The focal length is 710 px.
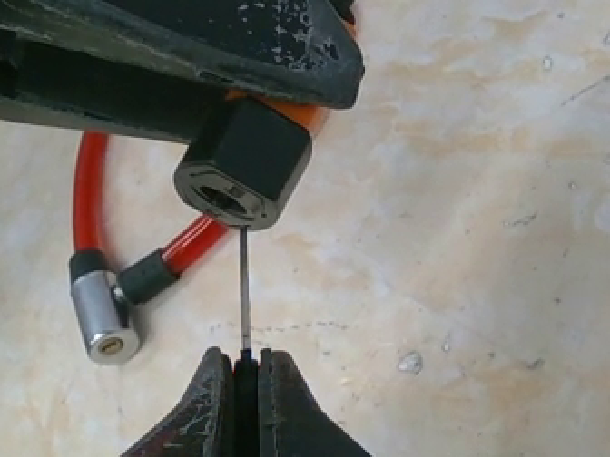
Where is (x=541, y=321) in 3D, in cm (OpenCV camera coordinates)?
(7.9, 3.2, 24.0)

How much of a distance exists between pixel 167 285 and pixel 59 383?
0.262ft

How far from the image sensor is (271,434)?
0.10m

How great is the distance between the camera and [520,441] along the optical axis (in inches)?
8.89

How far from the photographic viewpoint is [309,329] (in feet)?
0.94

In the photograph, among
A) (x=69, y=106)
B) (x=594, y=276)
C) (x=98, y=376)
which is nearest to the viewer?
(x=69, y=106)

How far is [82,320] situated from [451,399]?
174 mm

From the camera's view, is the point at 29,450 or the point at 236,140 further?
the point at 29,450

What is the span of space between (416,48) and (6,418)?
275 mm

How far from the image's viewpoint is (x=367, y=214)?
0.30 metres

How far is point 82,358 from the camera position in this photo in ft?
1.15

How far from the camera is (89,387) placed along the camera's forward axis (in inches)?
13.30

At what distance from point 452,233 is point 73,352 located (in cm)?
20.2

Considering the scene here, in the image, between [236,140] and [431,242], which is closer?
[236,140]

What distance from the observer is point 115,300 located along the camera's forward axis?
0.33 m

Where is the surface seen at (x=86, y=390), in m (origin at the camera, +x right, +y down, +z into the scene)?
(-0.106, 0.079, 0.338)

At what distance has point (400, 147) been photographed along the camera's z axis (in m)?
0.30

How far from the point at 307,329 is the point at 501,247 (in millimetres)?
82

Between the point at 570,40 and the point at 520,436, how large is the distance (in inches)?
6.10

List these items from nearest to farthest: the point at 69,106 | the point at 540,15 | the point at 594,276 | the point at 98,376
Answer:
1. the point at 69,106
2. the point at 594,276
3. the point at 540,15
4. the point at 98,376

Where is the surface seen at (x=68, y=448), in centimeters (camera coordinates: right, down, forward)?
(-11.3, 10.5, 32.8)

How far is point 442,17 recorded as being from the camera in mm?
326

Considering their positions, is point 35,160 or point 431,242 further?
point 35,160
